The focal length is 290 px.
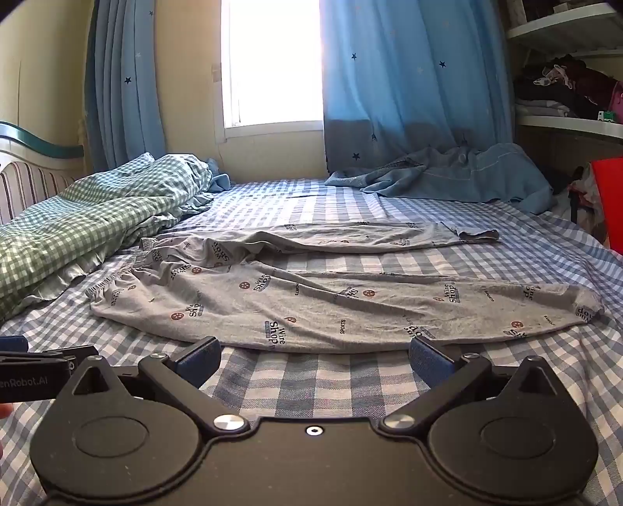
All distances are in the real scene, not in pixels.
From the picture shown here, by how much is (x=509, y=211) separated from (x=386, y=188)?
1.477ft

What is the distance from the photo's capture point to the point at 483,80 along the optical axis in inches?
41.57

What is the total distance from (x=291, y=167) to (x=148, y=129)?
0.804m

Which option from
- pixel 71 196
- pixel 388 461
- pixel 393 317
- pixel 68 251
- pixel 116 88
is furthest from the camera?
pixel 116 88

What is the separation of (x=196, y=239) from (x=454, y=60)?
4.849 ft

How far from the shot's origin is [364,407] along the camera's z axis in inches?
9.17

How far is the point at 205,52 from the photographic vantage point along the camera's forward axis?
1.121 meters

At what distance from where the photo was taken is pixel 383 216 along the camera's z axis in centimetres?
75.8

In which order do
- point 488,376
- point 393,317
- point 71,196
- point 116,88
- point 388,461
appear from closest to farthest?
point 388,461, point 488,376, point 393,317, point 71,196, point 116,88

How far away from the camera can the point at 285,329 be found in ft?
1.099

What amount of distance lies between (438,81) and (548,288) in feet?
4.190

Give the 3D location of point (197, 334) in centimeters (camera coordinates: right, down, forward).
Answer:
(-14.2, 7.9, 32.5)

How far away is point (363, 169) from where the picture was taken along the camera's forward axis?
4.322 feet

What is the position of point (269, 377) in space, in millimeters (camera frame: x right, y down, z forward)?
(-46, 109, 274)

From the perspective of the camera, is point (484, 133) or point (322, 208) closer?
point (322, 208)

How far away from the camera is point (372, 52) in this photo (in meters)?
1.097

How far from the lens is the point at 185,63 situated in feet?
3.741

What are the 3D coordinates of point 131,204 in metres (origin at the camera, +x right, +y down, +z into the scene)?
(-0.502, -0.173, 0.668)

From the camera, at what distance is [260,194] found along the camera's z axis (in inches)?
44.27

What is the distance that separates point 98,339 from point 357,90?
1421 mm

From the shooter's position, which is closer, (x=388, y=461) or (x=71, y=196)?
(x=388, y=461)

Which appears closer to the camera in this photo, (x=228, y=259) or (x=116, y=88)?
(x=228, y=259)

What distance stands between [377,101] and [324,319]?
125.6 cm
